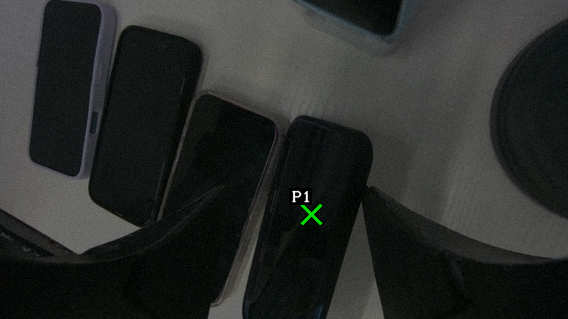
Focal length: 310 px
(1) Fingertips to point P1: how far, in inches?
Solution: approx 0.7 inches
